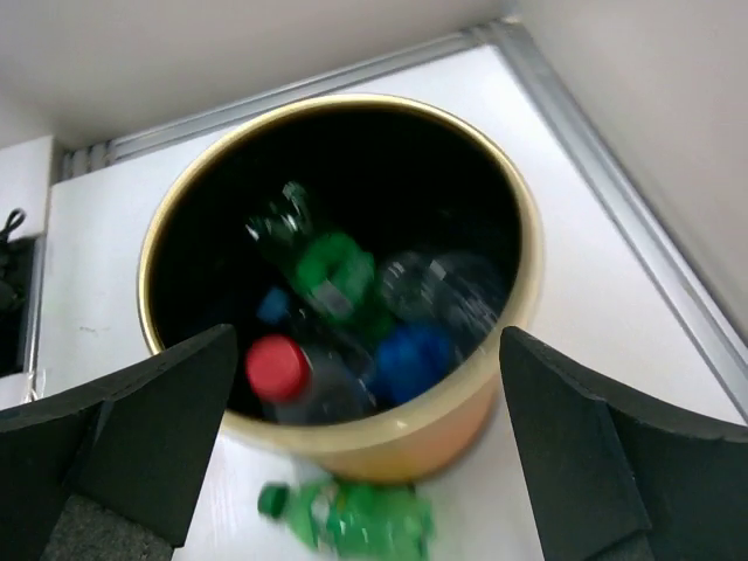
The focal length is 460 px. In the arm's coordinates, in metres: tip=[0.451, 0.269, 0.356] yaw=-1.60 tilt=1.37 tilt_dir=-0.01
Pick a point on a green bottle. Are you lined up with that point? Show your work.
Green bottle: pixel (354, 520)
Spot straight below the gripper: (413, 461)
Gap right in the image ~ -0.046 m
Gap up in the image ~ -0.051 m
Image right, in the arm's axes = (cos(yaw), sin(yaw)) = (cos(-1.60), sin(-1.60)) = (-0.029, -1.000)
Image up, in the arm's axes = (-sin(yaw), cos(yaw)) = (1.000, -0.029)
Move = gap right * image right + gap up * image up = -0.046 * (-0.029, -1.000) + (-0.051) * (1.000, -0.029) = (-0.050, 0.047) m
Goal = tip + move = (0.451, 0.269) + (-0.050, 0.047) = (0.401, 0.316) m
Distance to move = sqrt((-0.050)**2 + 0.047**2) = 0.069 m
Lined up (within 0.02 m)? 0.069 >= 0.02, so no
